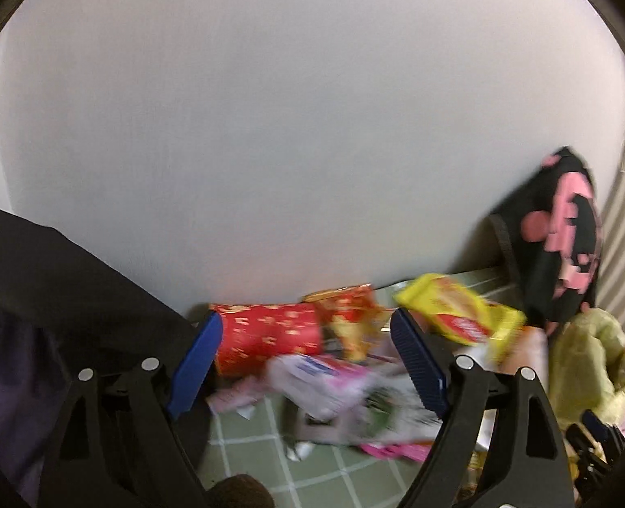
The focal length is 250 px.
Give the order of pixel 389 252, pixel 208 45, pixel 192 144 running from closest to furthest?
1. pixel 208 45
2. pixel 192 144
3. pixel 389 252

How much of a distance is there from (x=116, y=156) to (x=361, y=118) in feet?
0.52

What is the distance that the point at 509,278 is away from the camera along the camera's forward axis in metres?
0.29

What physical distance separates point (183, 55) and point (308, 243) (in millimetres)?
162

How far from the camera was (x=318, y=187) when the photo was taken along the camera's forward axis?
0.554 feet

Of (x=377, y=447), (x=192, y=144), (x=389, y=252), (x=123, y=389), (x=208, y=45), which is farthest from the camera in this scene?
(x=389, y=252)

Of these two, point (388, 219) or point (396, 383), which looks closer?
point (396, 383)

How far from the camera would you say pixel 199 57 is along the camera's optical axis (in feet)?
0.30

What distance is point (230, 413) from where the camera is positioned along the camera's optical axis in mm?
171

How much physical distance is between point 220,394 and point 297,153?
0.18 meters

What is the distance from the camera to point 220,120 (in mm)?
120

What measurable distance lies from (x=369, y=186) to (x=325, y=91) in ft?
0.26

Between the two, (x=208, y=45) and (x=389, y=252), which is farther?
(x=389, y=252)

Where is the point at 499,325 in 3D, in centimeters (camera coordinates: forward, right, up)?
(17.7, 17.5, -6.7)

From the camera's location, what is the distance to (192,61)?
0.09m

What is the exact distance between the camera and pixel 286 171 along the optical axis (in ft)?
0.51

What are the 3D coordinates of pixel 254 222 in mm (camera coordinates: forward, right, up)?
(173, -41, 22)

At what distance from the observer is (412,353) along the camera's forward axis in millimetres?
89

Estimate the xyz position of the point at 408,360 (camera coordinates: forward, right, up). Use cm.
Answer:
(9.2, 4.0, -4.4)

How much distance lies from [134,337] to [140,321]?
0.01m

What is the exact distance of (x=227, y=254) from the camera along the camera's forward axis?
18.4 centimetres

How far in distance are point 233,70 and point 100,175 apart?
0.344 feet

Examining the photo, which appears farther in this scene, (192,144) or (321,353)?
(321,353)
